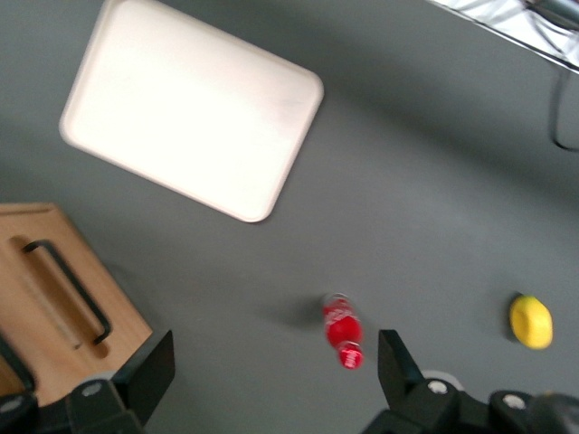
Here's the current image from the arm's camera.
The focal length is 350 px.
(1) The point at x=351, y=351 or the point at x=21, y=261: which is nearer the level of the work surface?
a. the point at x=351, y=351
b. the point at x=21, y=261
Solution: b
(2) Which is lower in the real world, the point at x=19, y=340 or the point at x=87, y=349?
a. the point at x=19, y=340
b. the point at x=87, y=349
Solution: b
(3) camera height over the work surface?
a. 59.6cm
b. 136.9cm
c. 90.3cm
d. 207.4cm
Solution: a
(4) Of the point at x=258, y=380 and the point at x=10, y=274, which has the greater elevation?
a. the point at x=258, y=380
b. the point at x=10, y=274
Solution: b
